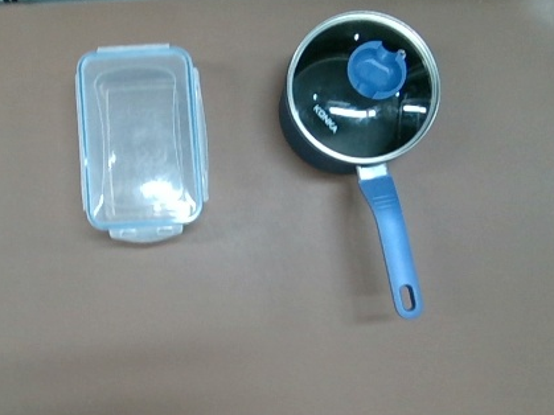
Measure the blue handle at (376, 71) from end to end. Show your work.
Physical span: about 6.1 cm
Endpoints: (376, 40), (376, 99)
Span in the image = 99 - 40 = 59 px
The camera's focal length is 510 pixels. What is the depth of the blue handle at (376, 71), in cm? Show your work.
Depth = focal length * physical span / span in the image = 510 * 6.1 / 59 = 52.7 cm
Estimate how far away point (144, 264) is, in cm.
63.6
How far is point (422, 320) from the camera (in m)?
0.642
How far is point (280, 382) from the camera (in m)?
0.635
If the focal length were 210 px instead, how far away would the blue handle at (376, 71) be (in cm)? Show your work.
Depth = focal length * physical span / span in the image = 210 * 6.1 / 59 = 21.7 cm
